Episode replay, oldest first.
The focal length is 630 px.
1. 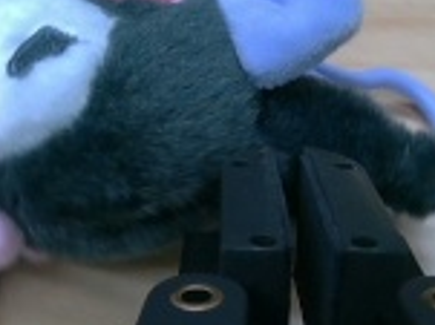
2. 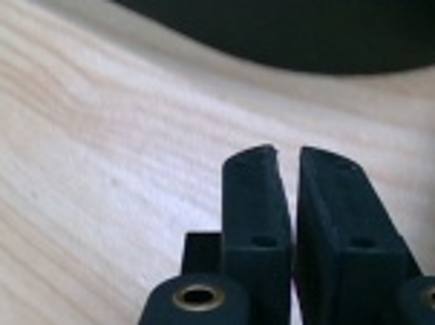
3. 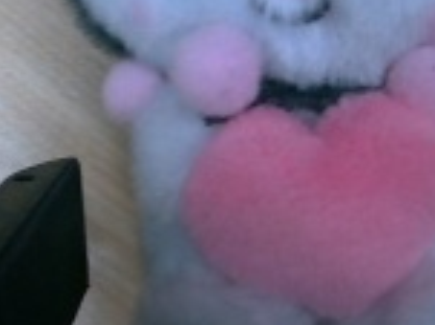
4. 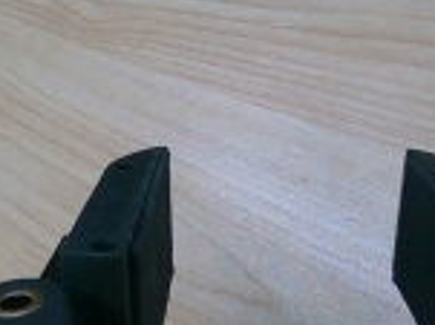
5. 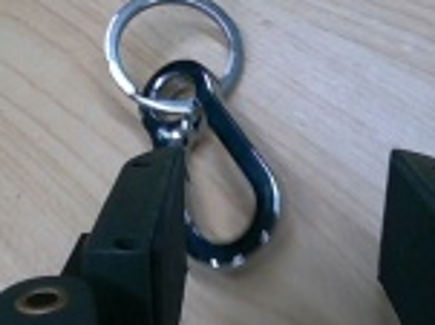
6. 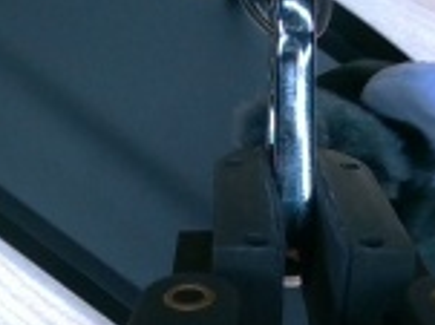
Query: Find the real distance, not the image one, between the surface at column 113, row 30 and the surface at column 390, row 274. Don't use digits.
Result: twenty-three centimetres
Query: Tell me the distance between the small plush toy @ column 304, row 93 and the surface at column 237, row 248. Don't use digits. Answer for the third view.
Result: two centimetres
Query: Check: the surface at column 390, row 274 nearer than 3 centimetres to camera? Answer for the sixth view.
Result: no
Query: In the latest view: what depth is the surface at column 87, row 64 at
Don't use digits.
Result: twenty-eight centimetres
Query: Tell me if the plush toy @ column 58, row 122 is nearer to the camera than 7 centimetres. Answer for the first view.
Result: no
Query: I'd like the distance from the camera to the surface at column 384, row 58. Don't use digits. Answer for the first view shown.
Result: sixteen centimetres
